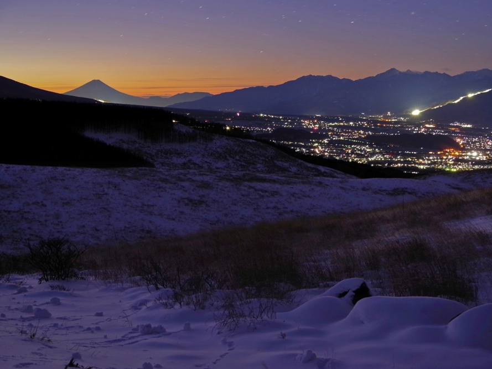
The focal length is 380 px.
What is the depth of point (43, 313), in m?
5.254
